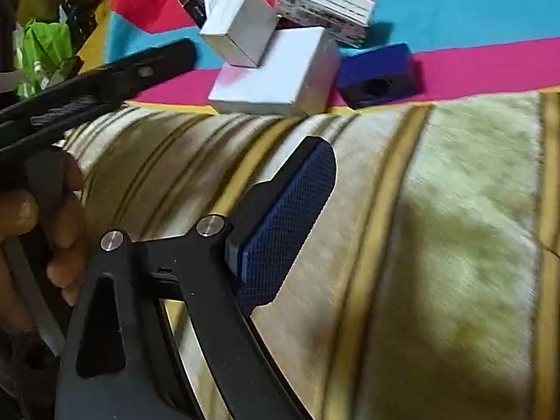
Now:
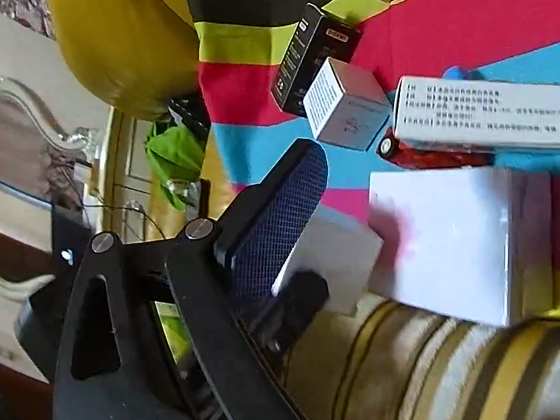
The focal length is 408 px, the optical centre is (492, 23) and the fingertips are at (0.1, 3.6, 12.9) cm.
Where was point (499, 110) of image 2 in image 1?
out of view
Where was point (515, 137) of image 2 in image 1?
[332, 7]
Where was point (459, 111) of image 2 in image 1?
out of view
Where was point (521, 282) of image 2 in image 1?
[305, 93]
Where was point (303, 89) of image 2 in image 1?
out of view
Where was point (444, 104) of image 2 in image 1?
out of view
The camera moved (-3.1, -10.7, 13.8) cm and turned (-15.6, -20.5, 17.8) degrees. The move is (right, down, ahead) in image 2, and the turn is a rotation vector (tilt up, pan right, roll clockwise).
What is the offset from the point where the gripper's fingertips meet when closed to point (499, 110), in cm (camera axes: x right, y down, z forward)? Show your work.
In image 1: out of view, so can't triangulate
Estimated depth ≈ 14.5 cm
Right of the camera = (x - centre x) × depth / focal length = (499 - 492) × 14.5 / 408 = 0.2 cm
Down from the camera = (y - centre y) × depth / focal length = (110 - 23) × 14.5 / 408 = 3.1 cm
From the fingertips = (right, down, depth) - fingertips = (0.2, 3.1, 14.5) - (0.1, 3.6, 12.9) = (0.1, -0.5, 1.6) cm
Would the fingertips close on that exact spot? no
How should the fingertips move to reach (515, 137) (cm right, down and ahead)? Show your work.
In image 1: (332, 7)
Lens distortion: small
Corrected for the turn = (332, 7) rotated by (15.6, 20.5, -17.8) degrees = (467, -76)
Disparity in y = -76 - 137 = -213 px
Pixels from centre = -76 - 23 = -99 px
Depth = (focal length × move down - pixels from centre × move ahead) / disparity = (408 × (-10.7) - (-99) × 13.8) / (-213) = (-4365.6 - (-1366.2)) / (-213) = -2999.4 / (-213) = 14.1 cm
Right of the camera ≈ 0.8 cm
Down from the camera ≈ 4.1 cm
From the fingertips = (right, down, depth) - fingertips = (0.8, 4.1, 14.1) - (0.1, 3.6, 12.9) = (0.7, 0.5, 1.2) cm
Would the fingertips close on that exact spot? maybe
